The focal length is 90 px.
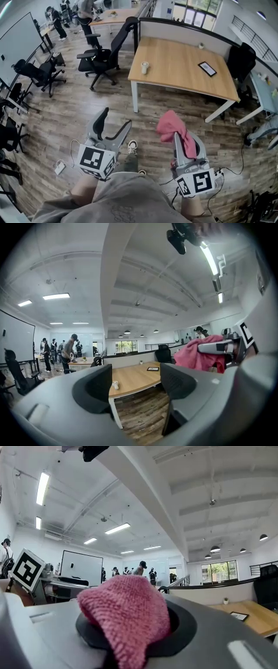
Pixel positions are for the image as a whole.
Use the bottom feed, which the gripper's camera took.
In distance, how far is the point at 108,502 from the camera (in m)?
2.73

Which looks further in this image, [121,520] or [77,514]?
[121,520]

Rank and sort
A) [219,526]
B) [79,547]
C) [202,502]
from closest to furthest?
1. [202,502]
2. [219,526]
3. [79,547]

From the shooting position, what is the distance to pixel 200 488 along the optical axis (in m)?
1.98

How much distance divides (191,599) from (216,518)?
4.53 meters

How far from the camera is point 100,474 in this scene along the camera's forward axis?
1557 millimetres

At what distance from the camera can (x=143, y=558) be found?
657.1cm

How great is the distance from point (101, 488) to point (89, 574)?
2464 millimetres

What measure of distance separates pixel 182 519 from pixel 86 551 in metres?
5.99

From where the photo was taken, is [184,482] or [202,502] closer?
[184,482]

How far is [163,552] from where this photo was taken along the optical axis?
623.2cm

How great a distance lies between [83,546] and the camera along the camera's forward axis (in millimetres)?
5077

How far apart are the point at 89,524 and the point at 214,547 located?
6.42 m

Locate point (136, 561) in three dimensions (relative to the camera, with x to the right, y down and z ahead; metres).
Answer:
(-0.172, 0.325, 6.488)

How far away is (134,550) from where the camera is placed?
274.53 inches

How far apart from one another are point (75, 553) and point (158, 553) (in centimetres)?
530.2

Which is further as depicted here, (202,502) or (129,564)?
(129,564)

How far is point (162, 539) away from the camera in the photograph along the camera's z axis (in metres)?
6.00

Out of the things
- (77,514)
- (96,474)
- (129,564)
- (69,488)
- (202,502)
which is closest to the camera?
(96,474)

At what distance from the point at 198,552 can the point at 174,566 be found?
2.32 m

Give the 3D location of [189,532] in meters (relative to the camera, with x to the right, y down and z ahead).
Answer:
(2.974, -1.429, 4.667)

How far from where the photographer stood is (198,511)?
3.02 metres

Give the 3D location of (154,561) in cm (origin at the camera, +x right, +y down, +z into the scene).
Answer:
(109.7, 32.3, 633.8)
